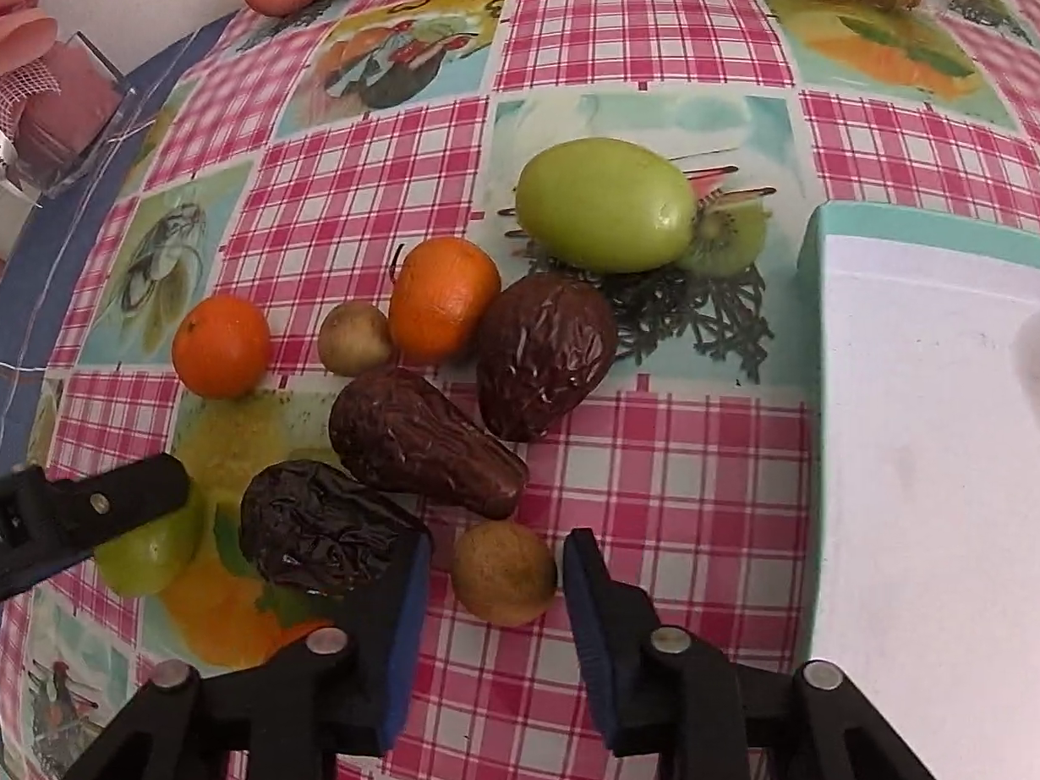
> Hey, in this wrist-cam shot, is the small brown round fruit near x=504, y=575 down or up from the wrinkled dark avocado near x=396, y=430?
down
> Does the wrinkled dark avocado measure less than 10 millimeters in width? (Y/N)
N.
